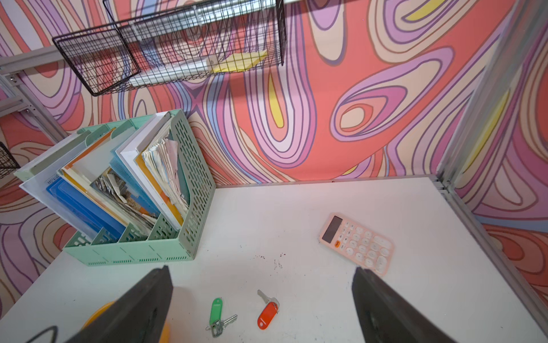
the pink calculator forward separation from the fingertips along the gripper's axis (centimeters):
26.2
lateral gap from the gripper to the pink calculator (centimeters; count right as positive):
20.7
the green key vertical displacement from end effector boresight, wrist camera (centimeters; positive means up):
-32.9
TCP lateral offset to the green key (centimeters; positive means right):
-10.2
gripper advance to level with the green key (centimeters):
18.6
